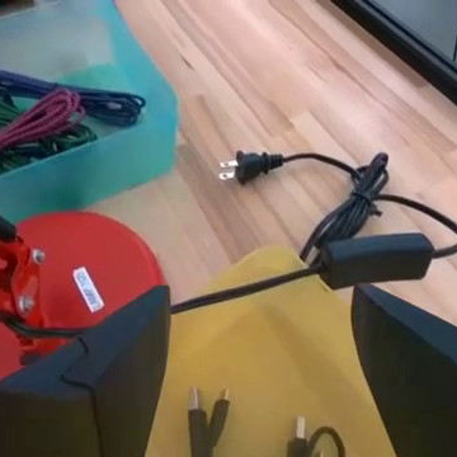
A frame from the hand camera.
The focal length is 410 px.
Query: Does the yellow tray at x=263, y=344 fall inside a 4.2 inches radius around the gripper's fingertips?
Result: no
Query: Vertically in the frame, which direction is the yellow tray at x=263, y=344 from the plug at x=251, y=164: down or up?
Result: down
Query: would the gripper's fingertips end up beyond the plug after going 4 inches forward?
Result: no
